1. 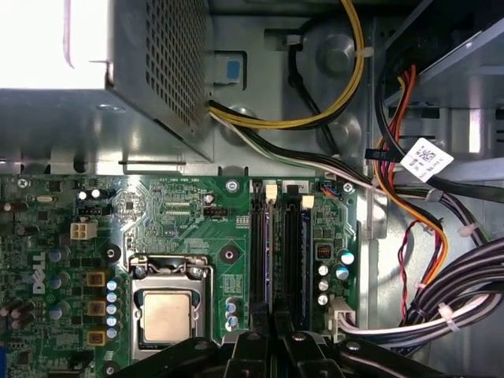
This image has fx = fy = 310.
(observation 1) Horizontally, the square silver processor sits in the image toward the left.
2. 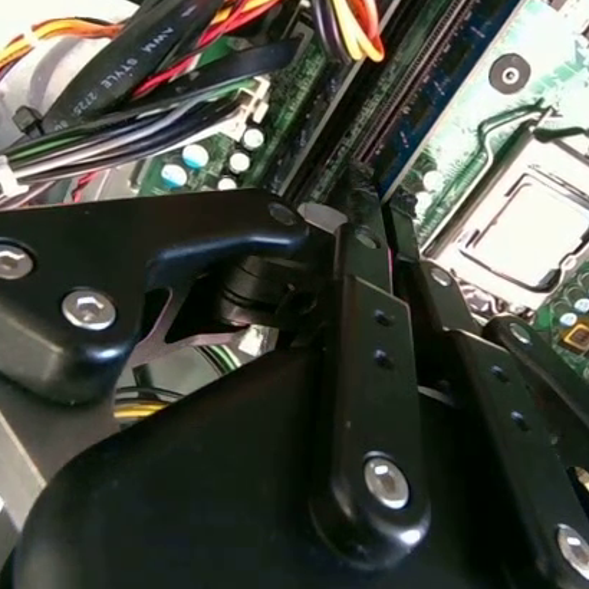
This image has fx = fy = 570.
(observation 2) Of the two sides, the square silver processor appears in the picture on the right.
